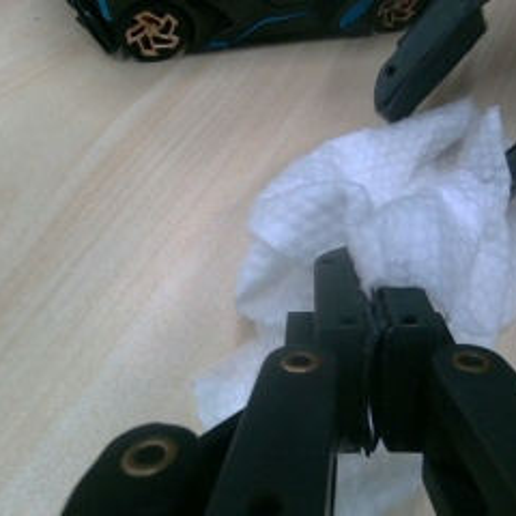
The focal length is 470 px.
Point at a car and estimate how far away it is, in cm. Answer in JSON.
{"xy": [160, 29], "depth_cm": 14.3}
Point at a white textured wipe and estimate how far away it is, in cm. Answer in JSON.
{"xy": [409, 160], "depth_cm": 11.7}
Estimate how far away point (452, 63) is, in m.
0.14
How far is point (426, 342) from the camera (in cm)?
7.5
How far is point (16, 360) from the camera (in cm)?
10.8
